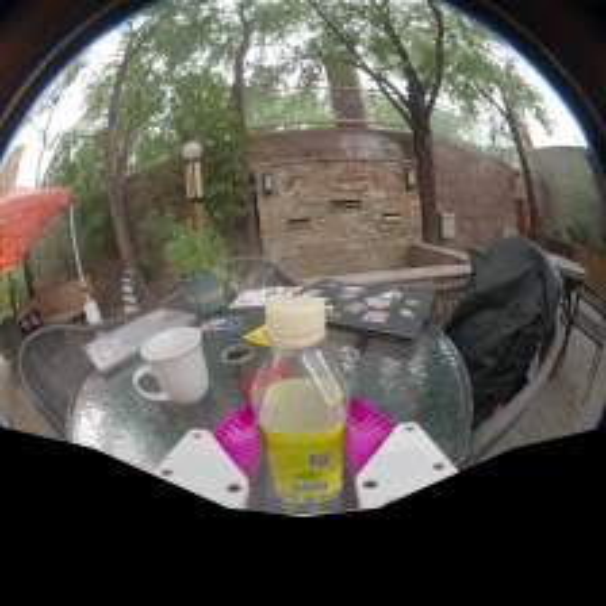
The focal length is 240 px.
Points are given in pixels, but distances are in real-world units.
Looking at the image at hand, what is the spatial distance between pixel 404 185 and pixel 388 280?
2.566 metres

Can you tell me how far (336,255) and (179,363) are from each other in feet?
11.755

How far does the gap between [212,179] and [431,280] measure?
2.878 meters

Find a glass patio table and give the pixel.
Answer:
(407, 380)

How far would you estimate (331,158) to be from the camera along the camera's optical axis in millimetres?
3198

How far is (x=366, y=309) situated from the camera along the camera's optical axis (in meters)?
0.506

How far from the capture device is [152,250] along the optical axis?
9.966 ft

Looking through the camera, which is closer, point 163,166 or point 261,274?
point 261,274

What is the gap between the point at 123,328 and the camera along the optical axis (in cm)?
54.1

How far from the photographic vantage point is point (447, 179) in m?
3.352

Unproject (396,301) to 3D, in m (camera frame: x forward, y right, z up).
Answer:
(0.529, 0.216, 0.000)

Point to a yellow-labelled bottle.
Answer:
[301, 401]

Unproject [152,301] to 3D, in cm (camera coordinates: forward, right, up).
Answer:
(315.2, -237.3, 0.1)

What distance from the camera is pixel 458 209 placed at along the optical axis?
140.54 inches

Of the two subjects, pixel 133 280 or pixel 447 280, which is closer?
pixel 447 280

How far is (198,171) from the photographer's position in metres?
2.352

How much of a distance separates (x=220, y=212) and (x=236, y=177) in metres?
0.538

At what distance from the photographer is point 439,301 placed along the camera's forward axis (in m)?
0.721
